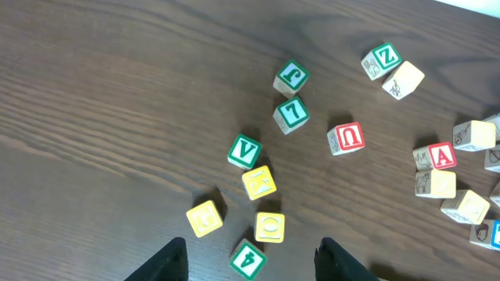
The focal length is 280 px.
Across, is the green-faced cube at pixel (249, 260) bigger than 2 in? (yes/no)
No

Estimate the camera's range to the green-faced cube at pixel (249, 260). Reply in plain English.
The distance between the lens and the green-faced cube at pixel (249, 260) is 29.5 cm.

